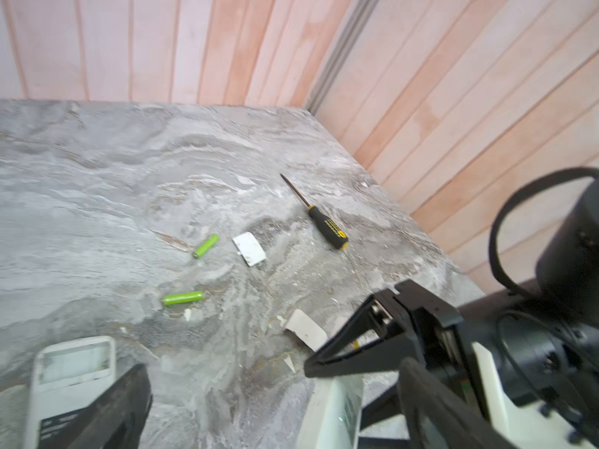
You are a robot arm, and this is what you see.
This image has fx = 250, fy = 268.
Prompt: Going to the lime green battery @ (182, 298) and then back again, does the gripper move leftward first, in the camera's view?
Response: yes

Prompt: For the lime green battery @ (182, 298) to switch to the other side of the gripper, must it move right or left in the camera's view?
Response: right

